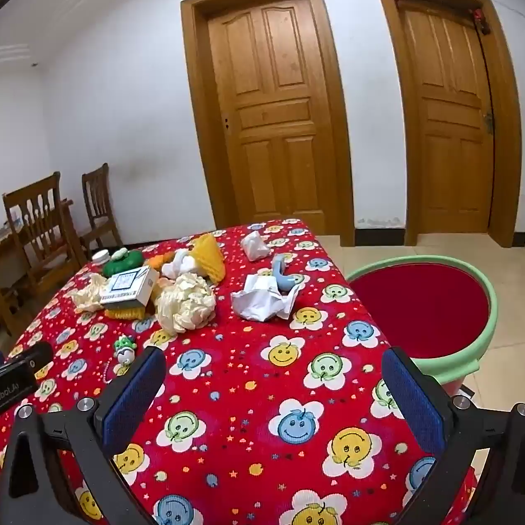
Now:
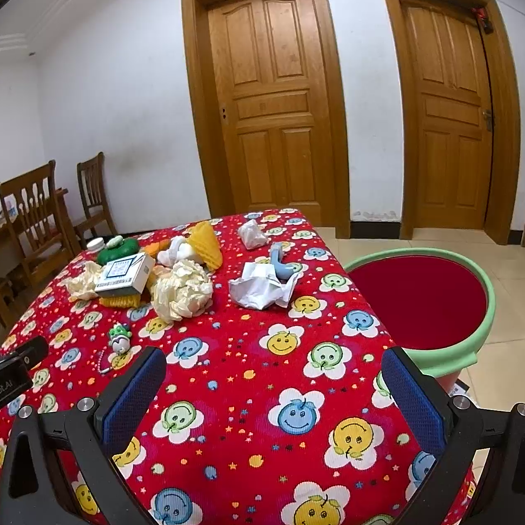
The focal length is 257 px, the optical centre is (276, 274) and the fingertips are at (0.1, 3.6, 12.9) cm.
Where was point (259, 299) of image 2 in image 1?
[261, 311]
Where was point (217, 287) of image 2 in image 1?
[220, 299]
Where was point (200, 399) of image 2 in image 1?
[202, 409]
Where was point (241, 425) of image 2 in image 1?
[242, 434]
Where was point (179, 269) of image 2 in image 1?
[183, 282]
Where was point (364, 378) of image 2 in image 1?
[363, 388]
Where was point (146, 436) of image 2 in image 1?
[150, 444]
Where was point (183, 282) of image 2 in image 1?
[186, 295]
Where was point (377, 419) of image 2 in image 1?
[375, 429]
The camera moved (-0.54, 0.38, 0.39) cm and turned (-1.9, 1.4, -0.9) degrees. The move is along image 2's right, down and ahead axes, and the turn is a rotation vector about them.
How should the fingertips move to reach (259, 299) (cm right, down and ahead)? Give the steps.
Match in image 1: (261, 311)
Lens distortion: small
Without the rotation = (261, 311) rotated by (1.9, -1.4, 0.9) degrees = (254, 302)
Parallax in x = 254 − 259 = -5 px, too small to triangulate
Estimated depth ≈ 26.3 cm
Right of the camera = (x − centre x) × depth ÷ focal length = (259 − 276) × 26.3 ÷ 257 = -1.7 cm
Down from the camera = (y − centre y) × depth ÷ focal length = (299 − 274) × 26.3 ÷ 257 = 2.6 cm
From the fingertips = (right, down, depth) − fingertips = (-1.7, 2.6, 26.3) − (0.1, 3.6, 12.9) = (-1.8, -1.0, 13.4) cm
Would the fingertips close on that exact spot? no
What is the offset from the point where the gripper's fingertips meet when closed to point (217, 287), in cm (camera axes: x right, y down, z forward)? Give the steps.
Match in image 1: (220, 299)
Lens distortion: small
Without the rotation = (220, 299) rotated by (1.9, -1.4, 0.9) degrees = (213, 290)
Parallax in x = 213 − 217 = -4 px, too small to triangulate
Estimated depth ≈ 30.7 cm
Right of the camera = (x − centre x) × depth ÷ focal length = (217 − 276) × 30.7 ÷ 257 = -7.0 cm
Down from the camera = (y − centre y) × depth ÷ focal length = (287 − 274) × 30.7 ÷ 257 = 1.6 cm
From the fingertips = (right, down, depth) − fingertips = (-7.0, 1.6, 30.7) − (0.1, 3.6, 12.9) = (-7.1, -2.0, 17.8) cm
Would the fingertips close on that exact spot? no
